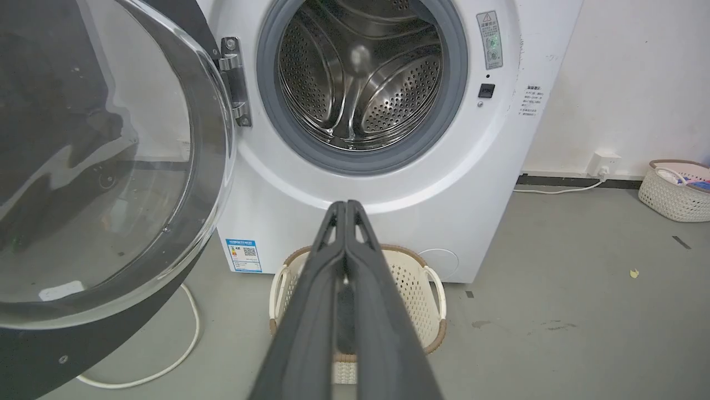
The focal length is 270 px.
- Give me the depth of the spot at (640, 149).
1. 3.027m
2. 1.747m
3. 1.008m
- 3.
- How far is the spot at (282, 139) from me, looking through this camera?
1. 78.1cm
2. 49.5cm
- 2.
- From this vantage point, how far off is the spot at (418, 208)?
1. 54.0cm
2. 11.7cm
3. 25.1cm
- 1.
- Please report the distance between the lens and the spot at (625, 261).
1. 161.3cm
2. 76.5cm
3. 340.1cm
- 2.
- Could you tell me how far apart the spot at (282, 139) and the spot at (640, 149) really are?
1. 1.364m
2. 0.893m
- 1.
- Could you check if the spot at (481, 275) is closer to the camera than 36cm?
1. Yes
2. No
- 2.
